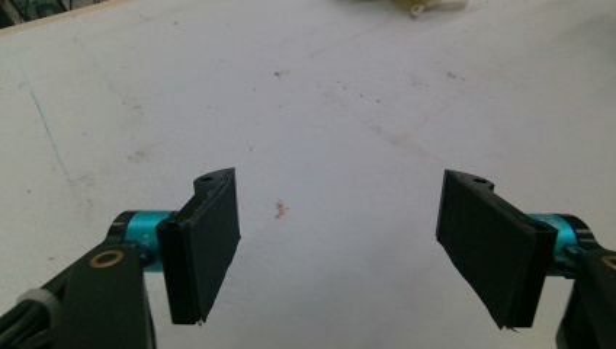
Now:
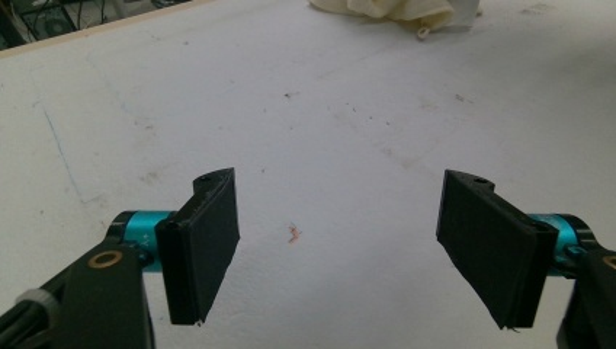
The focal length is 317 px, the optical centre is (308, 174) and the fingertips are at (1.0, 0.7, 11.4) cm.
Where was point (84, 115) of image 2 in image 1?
[72, 96]
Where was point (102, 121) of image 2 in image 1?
[90, 101]
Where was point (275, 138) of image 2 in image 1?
[264, 117]
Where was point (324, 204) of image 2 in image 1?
[312, 181]
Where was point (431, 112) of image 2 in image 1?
[422, 90]
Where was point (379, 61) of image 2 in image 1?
[371, 39]
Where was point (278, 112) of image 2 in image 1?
[267, 91]
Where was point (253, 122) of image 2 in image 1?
[242, 101]
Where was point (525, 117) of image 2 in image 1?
[518, 93]
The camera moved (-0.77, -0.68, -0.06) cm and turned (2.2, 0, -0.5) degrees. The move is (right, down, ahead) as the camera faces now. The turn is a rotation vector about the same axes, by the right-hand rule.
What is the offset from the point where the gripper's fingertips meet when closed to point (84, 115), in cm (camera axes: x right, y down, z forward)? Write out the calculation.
Same point in image 1: (72, 96)
Lens distortion: small
With the camera's turn undone = (72, 96) rotated by (-2.2, 0, 0.5) degrees = (75, 107)
Parallax in x = 75 − 84 = -9 px, too small to triangulate
Estimated depth ≈ 26.0 cm
Right of the camera ≈ -18.6 cm
Down from the camera ≈ -4.9 cm
Offset = (right, down, depth) − fingertips = (-18.6, -4.9, 26.0) − (1.0, 0.7, 11.4) = (-19.6, -5.6, 14.6) cm
Would closing now pinch that exact spot? no
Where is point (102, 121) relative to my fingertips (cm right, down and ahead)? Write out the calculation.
Same point in image 1: (90, 101)
Lens distortion: small
With the camera's turn undone = (90, 101) rotated by (-2.2, 0, 0.5) degrees = (92, 112)
Parallax in x = 92 − 102 = -10 px
Pixels from centre = 92 − 308 = -216 px
Depth = (focal length × move right − pixels from centre × move ahead) ÷ parallax = (317 × (-0.77) − (-216) × (-0.06)) ÷ (-10) = (-244.09 − 12.96) ÷ (-10) = -257.05 ÷ (-10) = 25.7 cm
Right of the camera ≈ -16.9 cm
Down from the camera ≈ -4.4 cm
Offset = (right, down, depth) − fingertips = (-16.9, -4.4, 25.7) − (1.0, 0.7, 11.4) = (-17.9, -5.1, 14.3) cm
Would closing now pinch that exact spot? no
